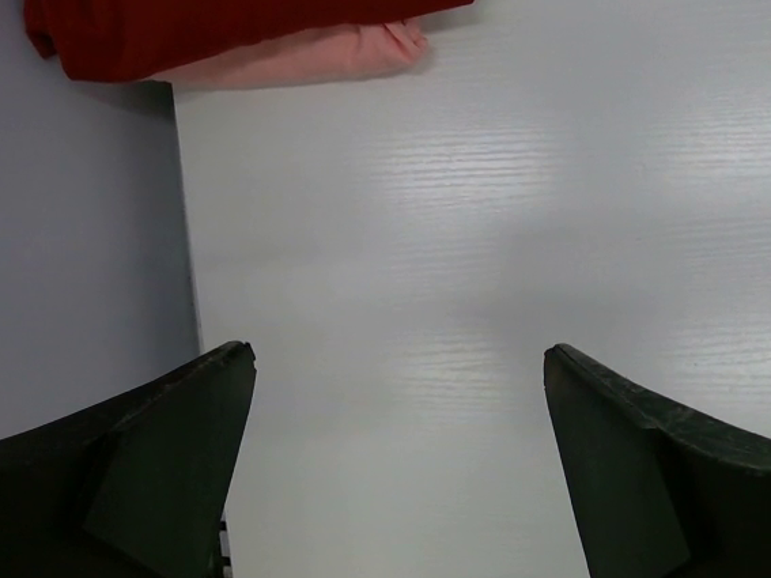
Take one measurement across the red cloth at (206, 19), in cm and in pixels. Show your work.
True size ≈ 18.9 cm
Opposite edges: (26, 19), (401, 19)
Apparent size = 401 - 26 = 375 px
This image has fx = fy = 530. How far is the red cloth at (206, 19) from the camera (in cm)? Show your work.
Depth = focal length · true size / apparent size = 530 · 18.9 / 375 = 26.7 cm
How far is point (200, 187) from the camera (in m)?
0.346
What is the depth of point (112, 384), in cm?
32.4
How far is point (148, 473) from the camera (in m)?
0.093
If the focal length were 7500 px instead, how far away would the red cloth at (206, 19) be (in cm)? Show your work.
Depth = focal length · true size / apparent size = 7500 · 18.9 / 375 = 378.0 cm
